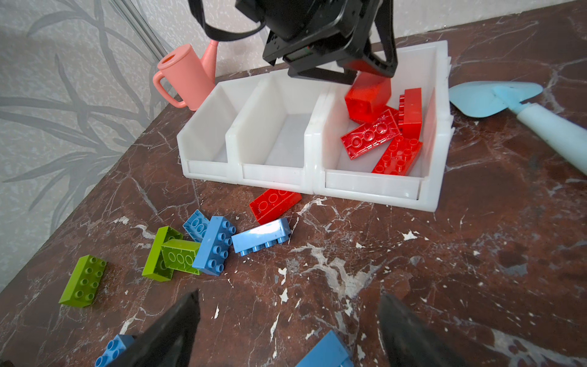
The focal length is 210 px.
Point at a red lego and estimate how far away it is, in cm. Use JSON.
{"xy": [368, 95], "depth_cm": 24.6}
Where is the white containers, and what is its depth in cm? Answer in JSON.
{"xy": [272, 176], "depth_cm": 27.1}
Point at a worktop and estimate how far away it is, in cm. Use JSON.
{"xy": [477, 254], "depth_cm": 18.3}
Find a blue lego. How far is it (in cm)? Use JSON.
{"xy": [327, 353], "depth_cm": 15.7}
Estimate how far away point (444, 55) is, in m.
0.222
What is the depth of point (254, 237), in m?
0.236
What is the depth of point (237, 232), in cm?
29.0
